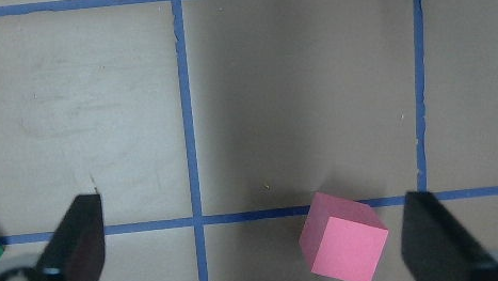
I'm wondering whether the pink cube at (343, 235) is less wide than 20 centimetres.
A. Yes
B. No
A. Yes
